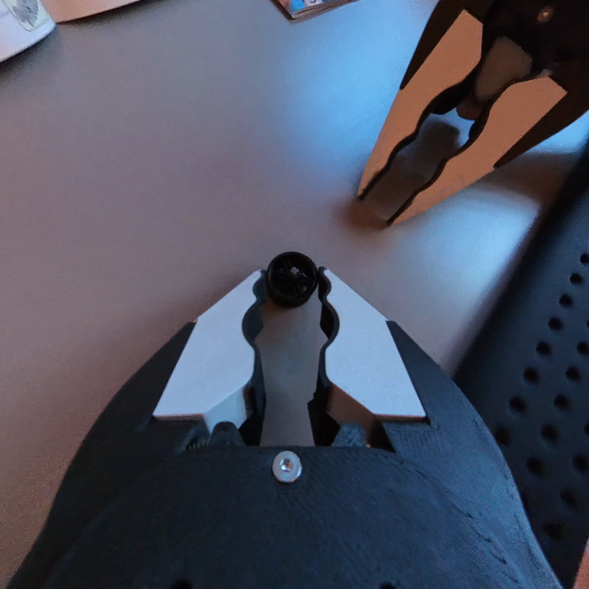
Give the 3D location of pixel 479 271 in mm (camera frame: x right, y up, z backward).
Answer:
(143, 18, -191)

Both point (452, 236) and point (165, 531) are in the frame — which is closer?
point (165, 531)

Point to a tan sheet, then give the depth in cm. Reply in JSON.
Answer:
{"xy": [89, 8], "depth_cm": 18.3}

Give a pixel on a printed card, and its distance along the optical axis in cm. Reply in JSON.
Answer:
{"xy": [312, 6], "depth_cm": 22.7}

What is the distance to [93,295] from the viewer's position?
5.67 inches

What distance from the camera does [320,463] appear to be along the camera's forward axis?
0.051 metres

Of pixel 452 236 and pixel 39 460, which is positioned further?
pixel 452 236

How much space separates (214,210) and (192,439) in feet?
0.478

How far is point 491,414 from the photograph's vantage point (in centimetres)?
14.4

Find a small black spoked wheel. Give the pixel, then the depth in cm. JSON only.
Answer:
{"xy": [292, 280], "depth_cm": 14.3}

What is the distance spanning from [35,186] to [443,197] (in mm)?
260

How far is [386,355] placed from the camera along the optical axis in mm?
80

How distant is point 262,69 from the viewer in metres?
0.205

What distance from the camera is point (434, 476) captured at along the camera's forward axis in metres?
0.052

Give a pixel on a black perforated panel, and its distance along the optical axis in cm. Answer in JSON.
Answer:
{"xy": [548, 366], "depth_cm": 15.6}

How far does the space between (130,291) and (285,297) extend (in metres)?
0.094

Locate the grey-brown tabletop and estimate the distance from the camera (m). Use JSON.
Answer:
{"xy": [159, 191], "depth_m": 0.166}

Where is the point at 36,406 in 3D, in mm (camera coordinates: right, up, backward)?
(-133, -57, -127)

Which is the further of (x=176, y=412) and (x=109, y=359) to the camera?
(x=109, y=359)

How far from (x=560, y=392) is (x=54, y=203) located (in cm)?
33.5

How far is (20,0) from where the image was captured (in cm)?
15.7

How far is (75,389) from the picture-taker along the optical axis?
132 millimetres
